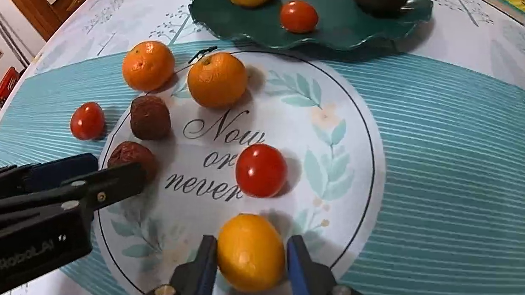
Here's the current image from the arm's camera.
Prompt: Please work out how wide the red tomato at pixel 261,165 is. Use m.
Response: 0.025 m.

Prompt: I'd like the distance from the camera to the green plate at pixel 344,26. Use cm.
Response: 17.9 cm.

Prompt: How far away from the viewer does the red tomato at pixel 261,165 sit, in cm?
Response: 12.5 cm.

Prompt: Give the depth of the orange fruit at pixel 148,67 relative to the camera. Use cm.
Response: 17.4 cm.

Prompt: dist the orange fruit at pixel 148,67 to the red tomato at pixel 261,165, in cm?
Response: 12.3 cm.

